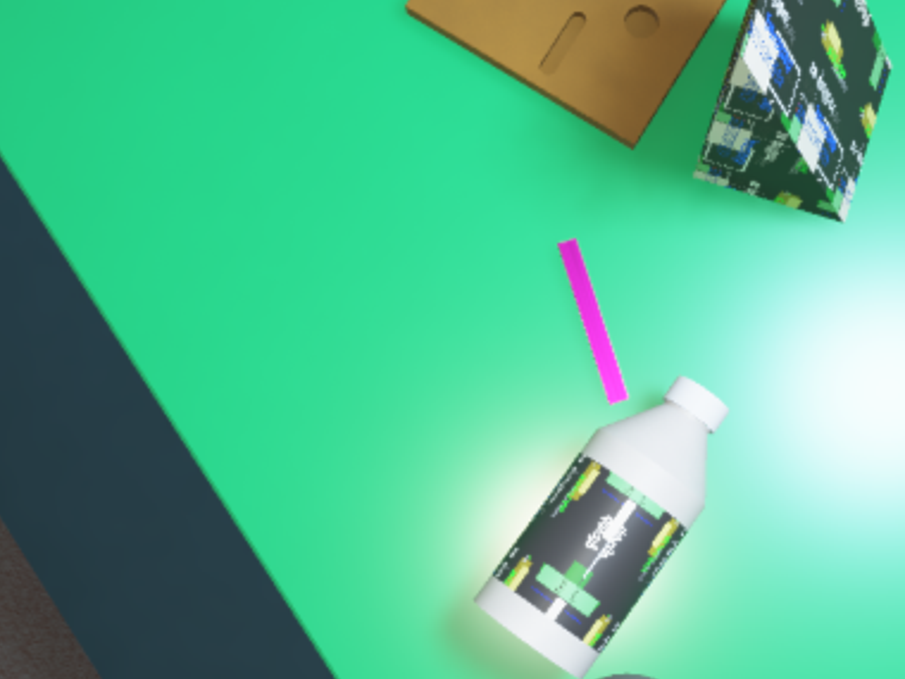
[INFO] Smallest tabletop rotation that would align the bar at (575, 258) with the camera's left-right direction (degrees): 73 degrees
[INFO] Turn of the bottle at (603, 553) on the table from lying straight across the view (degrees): 54 degrees
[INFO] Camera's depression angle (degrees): 81 degrees
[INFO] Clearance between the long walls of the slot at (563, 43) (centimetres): 0.9 centimetres
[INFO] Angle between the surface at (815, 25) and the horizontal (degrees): 66 degrees
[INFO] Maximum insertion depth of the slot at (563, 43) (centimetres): 0.7 centimetres
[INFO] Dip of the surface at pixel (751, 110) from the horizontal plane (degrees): 90 degrees
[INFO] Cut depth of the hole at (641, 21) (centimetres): 0.8 centimetres
